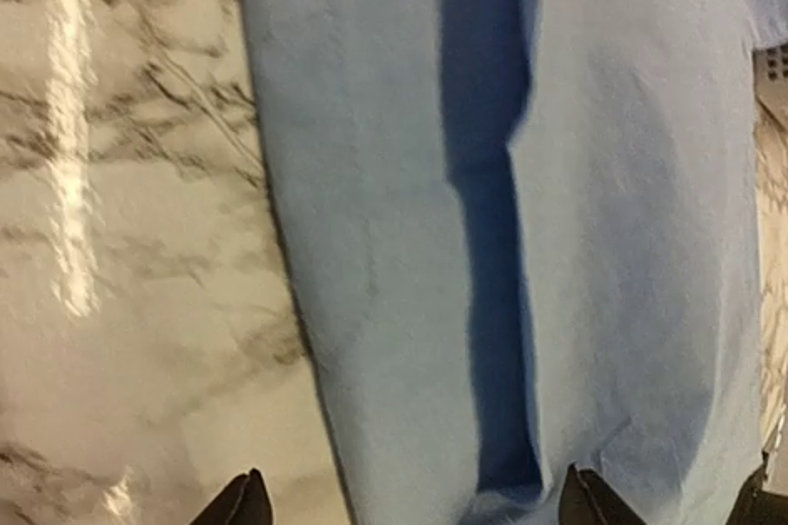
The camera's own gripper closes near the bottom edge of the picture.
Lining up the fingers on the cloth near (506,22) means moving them 2.9 cm to the right and 7.0 cm up.
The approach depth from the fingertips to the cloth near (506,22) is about 11.6 cm.
